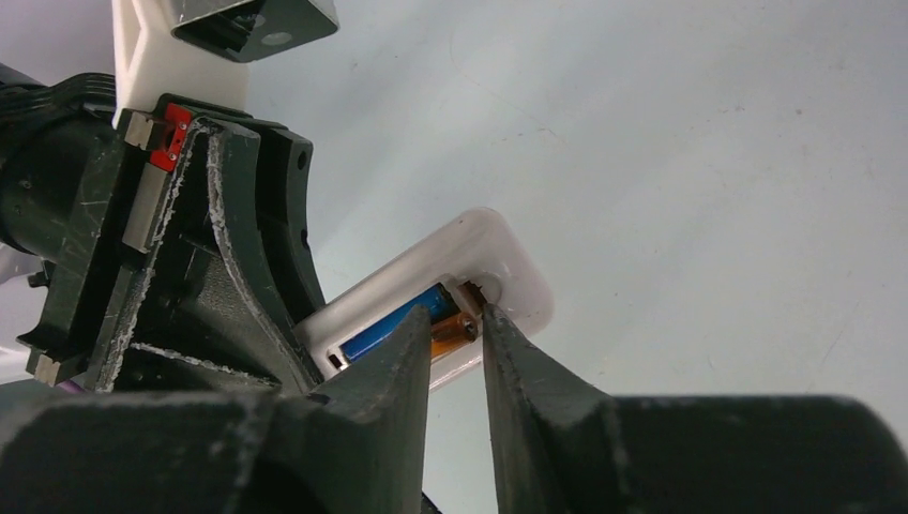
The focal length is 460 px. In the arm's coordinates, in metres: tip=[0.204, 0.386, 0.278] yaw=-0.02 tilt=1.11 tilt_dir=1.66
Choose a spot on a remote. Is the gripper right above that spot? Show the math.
Remote: at (513, 267)
Spot straight below the gripper: (457, 312)
Error right in the picture ≈ 0.019 m
Error up in the picture ≈ 0.015 m
Picture right, in the arm's axes = (cos(yaw), sin(yaw)) = (cos(-0.02), sin(-0.02)) = (1.000, -0.020)
Picture up, in the arm's axes = (-sin(yaw), cos(yaw)) = (0.020, 1.000)
Move = error right * picture right + error up * picture up = 0.019 * (1.000, -0.020) + 0.015 * (0.020, 1.000) = (0.019, 0.015) m
Target = tip + move = (0.204, 0.386) + (0.019, 0.015) = (0.223, 0.401) m
Distance to move = sqrt(0.019^2 + 0.015^2) = 0.024 m
Lined up (within 0.02 m)? 0.024 >= 0.02, so no
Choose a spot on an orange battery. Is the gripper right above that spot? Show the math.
Orange battery: at (454, 331)
Spot straight below the gripper: (457, 312)
Error right in the picture ≈ -0.001 m
Error up in the picture ≈ -0.006 m
Picture right, in the arm's axes = (cos(yaw), sin(yaw)) = (cos(-0.02), sin(-0.02)) = (1.000, -0.020)
Picture up, in the arm's axes = (-sin(yaw), cos(yaw)) = (0.020, 1.000)
Move = error right * picture right + error up * picture up = -0.001 * (1.000, -0.020) + (-0.006) * (0.020, 1.000) = (-0.001, -0.006) m
Target = tip + move = (0.204, 0.386) + (-0.001, -0.006) = (0.203, 0.380) m
Distance to move = sqrt((-0.001)^2 + (-0.006)^2) = 0.006 m
Lined up (within 0.02 m)? 0.006 < 0.02, so yes
